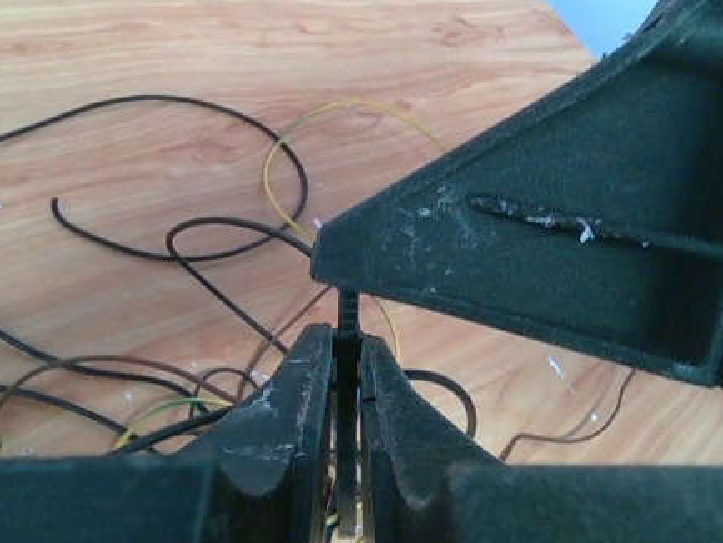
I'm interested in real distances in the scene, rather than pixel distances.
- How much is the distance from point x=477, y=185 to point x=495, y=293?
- 0.022 metres
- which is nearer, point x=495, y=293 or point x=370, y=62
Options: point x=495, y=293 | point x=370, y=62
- point x=495, y=293
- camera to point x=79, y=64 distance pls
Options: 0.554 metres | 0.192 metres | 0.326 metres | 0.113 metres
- 0.326 metres
